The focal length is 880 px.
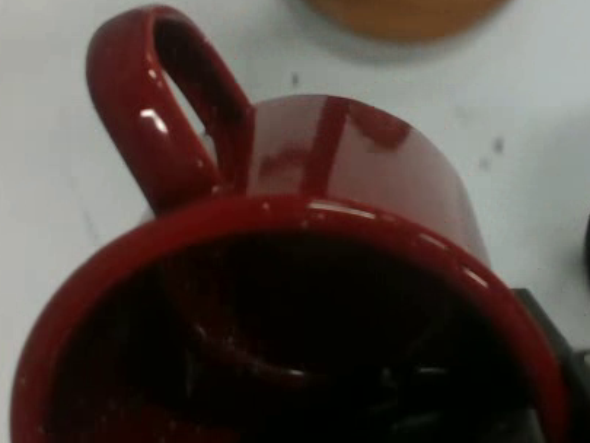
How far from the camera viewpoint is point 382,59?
0.48 meters

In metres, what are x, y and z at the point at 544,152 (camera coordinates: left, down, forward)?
(-0.128, -0.035, 0.445)

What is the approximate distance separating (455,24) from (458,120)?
51 mm

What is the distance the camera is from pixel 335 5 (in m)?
0.47

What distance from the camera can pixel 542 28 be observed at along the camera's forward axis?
1.492 ft

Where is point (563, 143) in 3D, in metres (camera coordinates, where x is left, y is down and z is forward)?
(-0.137, -0.040, 0.443)

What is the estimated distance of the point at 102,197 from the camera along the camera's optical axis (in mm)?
517

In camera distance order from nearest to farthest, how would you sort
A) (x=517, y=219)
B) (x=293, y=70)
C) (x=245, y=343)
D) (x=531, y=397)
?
(x=531, y=397)
(x=245, y=343)
(x=517, y=219)
(x=293, y=70)

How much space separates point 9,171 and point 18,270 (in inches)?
2.37

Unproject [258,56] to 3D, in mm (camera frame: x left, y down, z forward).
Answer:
(21, -95, 502)

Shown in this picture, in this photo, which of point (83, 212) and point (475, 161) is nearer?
point (475, 161)

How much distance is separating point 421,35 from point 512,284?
139mm

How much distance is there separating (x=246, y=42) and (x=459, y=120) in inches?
5.23

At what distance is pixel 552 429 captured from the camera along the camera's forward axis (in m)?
0.13

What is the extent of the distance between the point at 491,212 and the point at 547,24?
10.5 centimetres

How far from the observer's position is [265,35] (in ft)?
1.65

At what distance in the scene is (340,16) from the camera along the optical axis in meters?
0.47

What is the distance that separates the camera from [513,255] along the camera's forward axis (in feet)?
1.45

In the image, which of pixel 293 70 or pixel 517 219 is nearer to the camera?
pixel 517 219

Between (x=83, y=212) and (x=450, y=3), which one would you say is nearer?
(x=450, y=3)

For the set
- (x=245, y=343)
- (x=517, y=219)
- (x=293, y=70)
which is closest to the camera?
(x=245, y=343)

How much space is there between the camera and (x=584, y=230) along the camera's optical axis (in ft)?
1.42

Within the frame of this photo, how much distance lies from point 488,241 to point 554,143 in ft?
0.20
